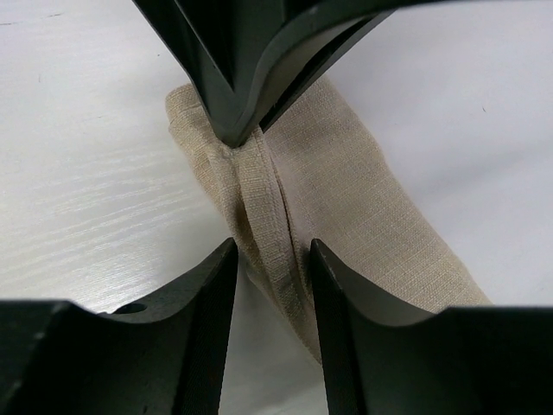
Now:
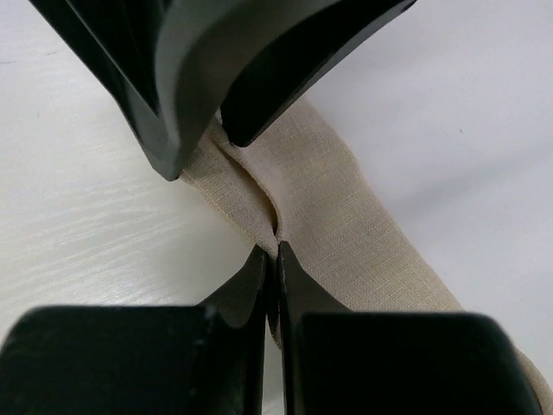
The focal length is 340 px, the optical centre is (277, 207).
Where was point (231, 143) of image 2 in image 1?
moved
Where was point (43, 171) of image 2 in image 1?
[44, 138]
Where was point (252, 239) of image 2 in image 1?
moved
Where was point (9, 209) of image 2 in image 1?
[9, 176]
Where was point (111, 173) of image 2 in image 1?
[114, 142]
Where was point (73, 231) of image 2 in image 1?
[73, 200]
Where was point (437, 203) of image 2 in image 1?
[457, 185]
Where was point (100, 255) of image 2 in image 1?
[101, 226]
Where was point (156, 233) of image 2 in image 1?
[160, 205]
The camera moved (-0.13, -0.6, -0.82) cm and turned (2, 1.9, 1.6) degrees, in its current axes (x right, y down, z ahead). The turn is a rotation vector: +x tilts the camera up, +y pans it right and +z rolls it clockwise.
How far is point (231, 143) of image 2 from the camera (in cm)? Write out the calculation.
Match in image 1: it moved, so can't triangulate
Estimated depth ≈ 15.4 cm
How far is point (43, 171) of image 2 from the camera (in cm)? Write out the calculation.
Match in image 1: (44, 138)
Lens distortion: small
Corrected for the turn = (44, 138) rotated by (-2, -1.9, -1.6) degrees = (27, 156)
Disparity in x = 27 − 43 = -16 px
Pixels from centre = 27 − 277 = -250 px
Depth = (focal length × move right − pixels from centre × move ahead) ÷ disparity = (340 × (-0.13) − (-250) × (-0.82)) ÷ (-16) = (-44.2 − 205) ÷ (-16) = -249.2 ÷ (-16) = 15.6 cm
